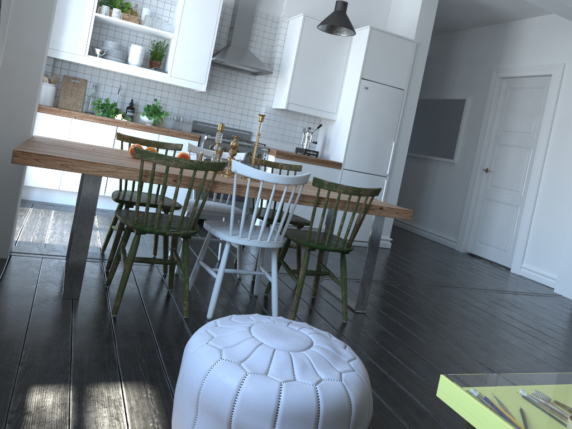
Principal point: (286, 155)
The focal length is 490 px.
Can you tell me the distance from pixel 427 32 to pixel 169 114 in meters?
3.04

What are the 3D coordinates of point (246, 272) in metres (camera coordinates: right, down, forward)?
(-0.23, 0.67, 2.84)

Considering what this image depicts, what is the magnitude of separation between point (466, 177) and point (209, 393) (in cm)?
600

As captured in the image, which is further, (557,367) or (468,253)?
(468,253)

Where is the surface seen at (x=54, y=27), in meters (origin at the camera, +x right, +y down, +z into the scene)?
(-2.12, -1.18, 4.50)

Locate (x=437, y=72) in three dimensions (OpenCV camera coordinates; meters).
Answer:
(2.34, -1.28, 7.61)

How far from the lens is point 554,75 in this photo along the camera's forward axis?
567cm

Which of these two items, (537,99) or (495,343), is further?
(537,99)

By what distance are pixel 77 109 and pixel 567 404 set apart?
23.6ft

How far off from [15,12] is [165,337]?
1962 mm

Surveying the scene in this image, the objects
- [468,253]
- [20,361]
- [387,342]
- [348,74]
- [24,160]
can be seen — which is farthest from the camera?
[468,253]

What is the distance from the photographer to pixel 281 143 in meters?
5.75

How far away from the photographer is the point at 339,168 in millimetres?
5283

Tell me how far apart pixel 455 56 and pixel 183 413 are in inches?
271

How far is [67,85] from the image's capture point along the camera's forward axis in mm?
4922

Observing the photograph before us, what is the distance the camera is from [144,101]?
17.2 feet

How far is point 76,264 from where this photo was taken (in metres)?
2.47

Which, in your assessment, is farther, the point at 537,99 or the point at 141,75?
the point at 537,99

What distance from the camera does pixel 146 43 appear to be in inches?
204

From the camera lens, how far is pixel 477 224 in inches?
253

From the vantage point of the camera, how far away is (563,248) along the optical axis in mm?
5034

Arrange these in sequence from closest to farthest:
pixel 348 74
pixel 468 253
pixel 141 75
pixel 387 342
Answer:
1. pixel 387 342
2. pixel 141 75
3. pixel 348 74
4. pixel 468 253

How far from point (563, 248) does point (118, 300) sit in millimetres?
4524
